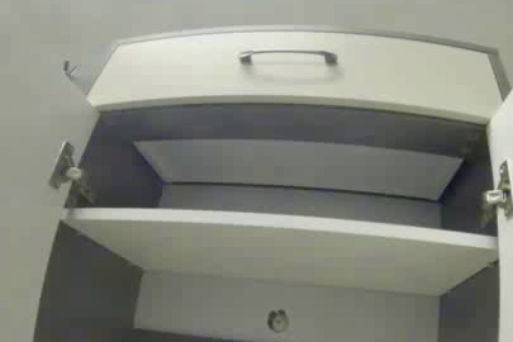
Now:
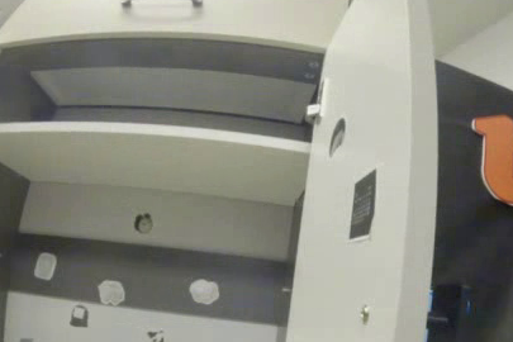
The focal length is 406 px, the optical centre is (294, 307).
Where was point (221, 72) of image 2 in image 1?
[363, 147]
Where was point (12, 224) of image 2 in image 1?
[125, 320]
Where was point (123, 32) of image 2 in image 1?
[246, 95]
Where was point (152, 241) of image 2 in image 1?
[289, 340]
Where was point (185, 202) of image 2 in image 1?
[324, 292]
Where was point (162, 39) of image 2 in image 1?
[292, 105]
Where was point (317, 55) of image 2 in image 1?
[477, 125]
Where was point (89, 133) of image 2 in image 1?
[232, 224]
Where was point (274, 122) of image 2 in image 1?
[417, 201]
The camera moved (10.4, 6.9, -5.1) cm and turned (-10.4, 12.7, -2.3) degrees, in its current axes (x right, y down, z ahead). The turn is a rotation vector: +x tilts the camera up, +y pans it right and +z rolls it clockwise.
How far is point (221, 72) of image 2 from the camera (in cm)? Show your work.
In image 1: (363, 147)
Lens distortion: too large to triangulate
Estimated depth ~ 49.3 cm
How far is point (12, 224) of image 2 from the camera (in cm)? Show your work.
In image 1: (125, 320)
Lens distortion: too large to triangulate
Estimated depth ~ 57.6 cm
